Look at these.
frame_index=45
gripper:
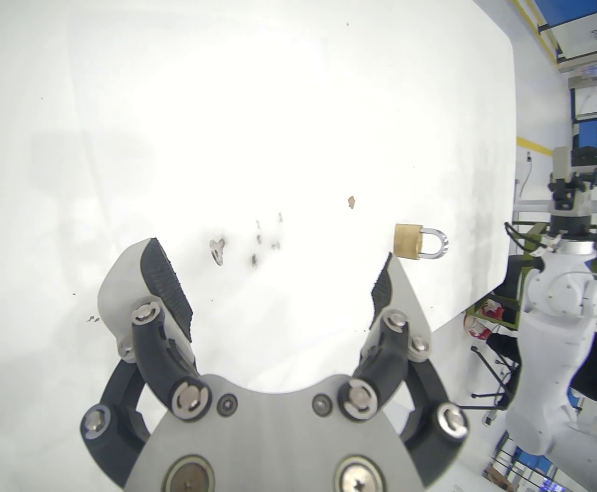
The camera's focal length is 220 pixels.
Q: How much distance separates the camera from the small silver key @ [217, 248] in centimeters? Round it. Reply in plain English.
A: Measured from the camera, the small silver key @ [217, 248] is 18 cm away.
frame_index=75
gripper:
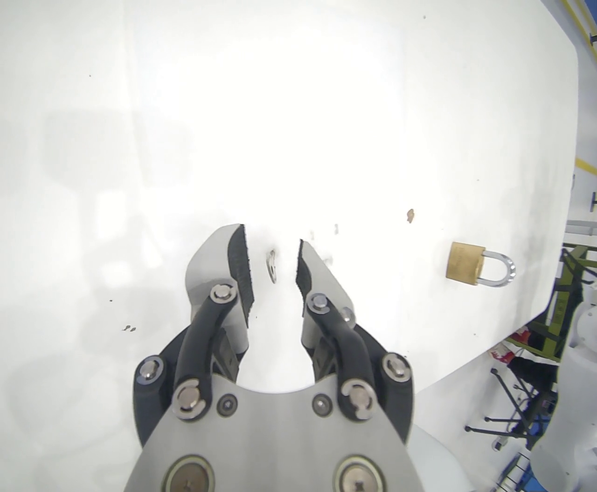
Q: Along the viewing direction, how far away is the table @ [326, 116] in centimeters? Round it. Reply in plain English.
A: The distance between the lens and the table @ [326, 116] is 16 cm.
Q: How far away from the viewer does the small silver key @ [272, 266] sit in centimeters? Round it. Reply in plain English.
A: The small silver key @ [272, 266] appears at a camera distance of 17 cm.
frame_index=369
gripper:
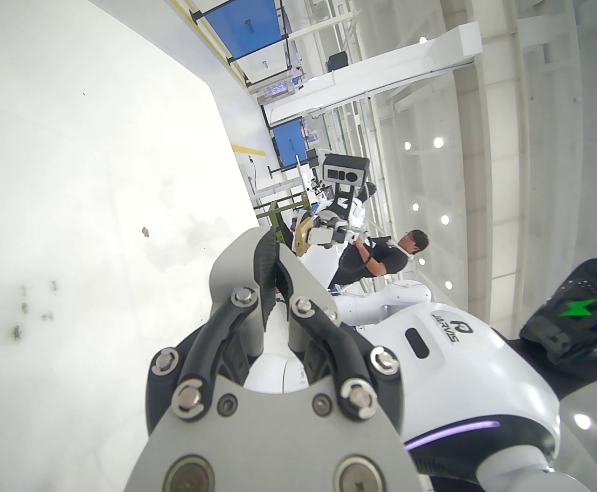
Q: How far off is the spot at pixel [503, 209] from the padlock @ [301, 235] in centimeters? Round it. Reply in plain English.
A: Taking depth into account, the padlock @ [301, 235] and the spot at pixel [503, 209] are 438 cm apart.
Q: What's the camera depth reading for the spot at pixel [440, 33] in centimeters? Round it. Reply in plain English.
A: Looking through the camera, the spot at pixel [440, 33] is about 309 cm away.
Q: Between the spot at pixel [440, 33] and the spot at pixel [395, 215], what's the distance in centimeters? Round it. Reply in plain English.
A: The estimated distance from the spot at pixel [395, 215] to the spot at pixel [440, 33] is 358 cm.
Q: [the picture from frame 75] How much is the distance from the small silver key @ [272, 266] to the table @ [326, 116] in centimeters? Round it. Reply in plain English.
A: The Euclidean distance from the small silver key @ [272, 266] to the table @ [326, 116] measures 12 cm.
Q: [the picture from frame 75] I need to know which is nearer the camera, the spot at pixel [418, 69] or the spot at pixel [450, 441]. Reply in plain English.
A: Comparing how far the spot at pixel [418, 69] and the spot at pixel [450, 441] are from the camera, the nearer is the spot at pixel [418, 69].
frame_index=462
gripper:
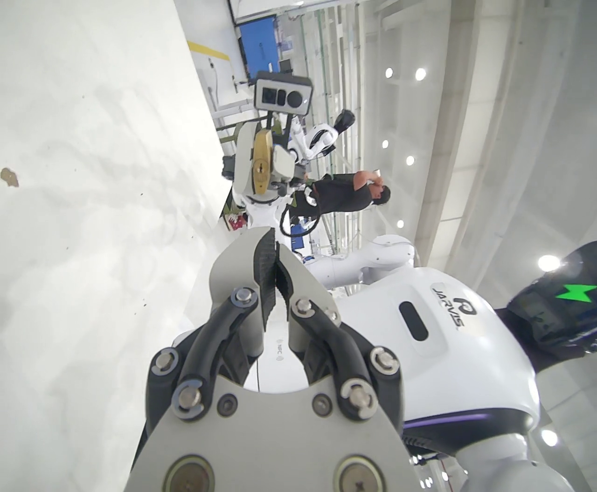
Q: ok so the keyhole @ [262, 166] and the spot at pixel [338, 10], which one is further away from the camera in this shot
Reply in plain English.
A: Of the keyhole @ [262, 166] and the spot at pixel [338, 10], the more distant from the viewpoint is the spot at pixel [338, 10].
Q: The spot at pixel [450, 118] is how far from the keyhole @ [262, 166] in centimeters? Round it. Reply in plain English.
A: A straight line from the keyhole @ [262, 166] to the spot at pixel [450, 118] would be 466 cm long.
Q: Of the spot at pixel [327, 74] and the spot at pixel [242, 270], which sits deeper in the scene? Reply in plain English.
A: As for the spot at pixel [327, 74] and the spot at pixel [242, 270], the farther away is the spot at pixel [327, 74].
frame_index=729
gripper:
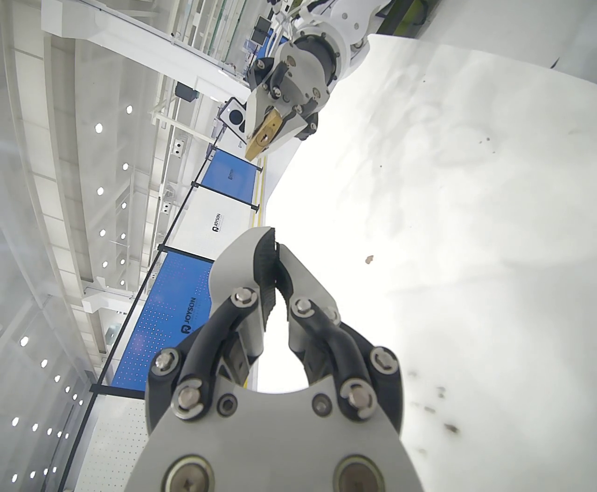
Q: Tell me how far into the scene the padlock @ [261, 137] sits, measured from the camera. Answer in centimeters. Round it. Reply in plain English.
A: From where the picture was taken, the padlock @ [261, 137] is about 19 cm away.
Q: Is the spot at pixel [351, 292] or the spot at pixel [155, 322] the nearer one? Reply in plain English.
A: Of the spot at pixel [351, 292] and the spot at pixel [155, 322], the lower depth value goes to the spot at pixel [351, 292].
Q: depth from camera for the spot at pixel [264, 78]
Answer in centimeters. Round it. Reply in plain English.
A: The range from the camera to the spot at pixel [264, 78] is 20 cm.
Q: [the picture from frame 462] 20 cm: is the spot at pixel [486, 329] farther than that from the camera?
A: Yes.
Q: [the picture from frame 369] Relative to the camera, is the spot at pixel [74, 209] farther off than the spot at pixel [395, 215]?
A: No.
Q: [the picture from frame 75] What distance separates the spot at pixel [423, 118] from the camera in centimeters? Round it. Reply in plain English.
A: The distance between the lens and the spot at pixel [423, 118] is 21 cm.
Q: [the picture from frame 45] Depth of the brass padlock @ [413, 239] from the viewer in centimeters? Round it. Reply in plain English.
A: The distance from the camera to the brass padlock @ [413, 239] is 28 cm.
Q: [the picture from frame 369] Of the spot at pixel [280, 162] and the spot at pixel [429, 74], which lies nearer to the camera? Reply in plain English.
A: Comparing the spot at pixel [280, 162] and the spot at pixel [429, 74], the smaller distance from the camera belongs to the spot at pixel [429, 74].
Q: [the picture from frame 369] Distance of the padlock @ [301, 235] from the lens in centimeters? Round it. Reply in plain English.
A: From where the picture was taken, the padlock @ [301, 235] is about 28 cm away.
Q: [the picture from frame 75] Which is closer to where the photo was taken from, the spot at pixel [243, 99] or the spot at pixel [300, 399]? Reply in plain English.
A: Between the spot at pixel [243, 99] and the spot at pixel [300, 399], the lens is nearest to the spot at pixel [300, 399].
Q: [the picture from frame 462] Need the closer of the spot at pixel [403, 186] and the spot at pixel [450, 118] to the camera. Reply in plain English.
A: Of the spot at pixel [403, 186] and the spot at pixel [450, 118], the lower depth value goes to the spot at pixel [450, 118].
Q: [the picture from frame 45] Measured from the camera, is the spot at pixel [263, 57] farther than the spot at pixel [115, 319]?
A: Yes.
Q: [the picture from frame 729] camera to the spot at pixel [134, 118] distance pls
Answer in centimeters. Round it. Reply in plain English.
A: The z-distance from the camera to the spot at pixel [134, 118] is 470 cm.
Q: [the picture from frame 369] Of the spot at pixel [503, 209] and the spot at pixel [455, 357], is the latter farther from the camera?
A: No.
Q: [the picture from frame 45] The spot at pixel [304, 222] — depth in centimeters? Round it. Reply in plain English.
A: By my estimate, the spot at pixel [304, 222] is 22 cm from the camera.
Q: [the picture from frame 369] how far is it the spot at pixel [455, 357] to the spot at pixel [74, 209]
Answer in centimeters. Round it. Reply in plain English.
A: The distance of the spot at pixel [455, 357] from the spot at pixel [74, 209] is about 54 cm.
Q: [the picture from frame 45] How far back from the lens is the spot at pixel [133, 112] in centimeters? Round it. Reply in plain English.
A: The distance between the lens and the spot at pixel [133, 112] is 14 cm.
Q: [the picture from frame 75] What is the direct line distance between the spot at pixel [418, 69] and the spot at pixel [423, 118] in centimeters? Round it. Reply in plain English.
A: A string stretched from the spot at pixel [418, 69] to the spot at pixel [423, 118] would measure 4 cm.
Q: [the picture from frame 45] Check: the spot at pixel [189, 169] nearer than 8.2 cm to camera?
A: No.
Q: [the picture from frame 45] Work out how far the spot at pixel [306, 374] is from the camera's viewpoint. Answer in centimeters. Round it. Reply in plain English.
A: The spot at pixel [306, 374] lies at roughly 26 cm from the camera.
